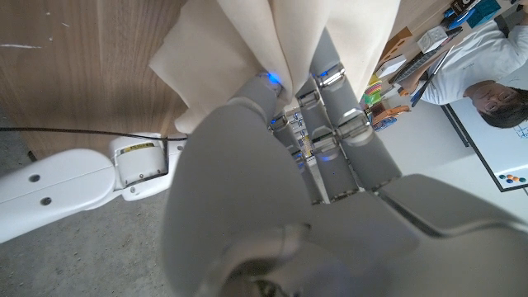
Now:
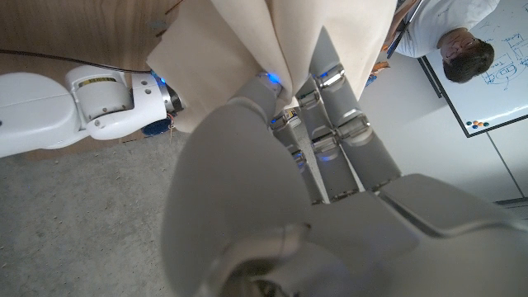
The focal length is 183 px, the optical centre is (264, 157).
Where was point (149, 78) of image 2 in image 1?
hidden
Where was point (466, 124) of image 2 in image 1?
[499, 177]
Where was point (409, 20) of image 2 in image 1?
[433, 72]
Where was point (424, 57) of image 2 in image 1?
[448, 105]
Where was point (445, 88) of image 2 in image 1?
[472, 138]
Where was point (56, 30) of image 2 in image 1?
[114, 99]
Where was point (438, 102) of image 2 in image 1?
[465, 151]
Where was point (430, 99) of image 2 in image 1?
[455, 146]
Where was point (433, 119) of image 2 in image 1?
[459, 166]
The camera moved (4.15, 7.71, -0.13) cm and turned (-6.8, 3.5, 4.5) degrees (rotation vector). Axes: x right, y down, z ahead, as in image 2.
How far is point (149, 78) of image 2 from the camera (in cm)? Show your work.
Same point in image 1: hidden, so can't triangulate
Depth by eye ≈ 27.5 cm
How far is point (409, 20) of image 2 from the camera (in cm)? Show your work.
Same point in image 1: (433, 72)
Lens distortion: small, but non-square pixels can throw off triangulation
Depth by eye ≈ 120.8 cm
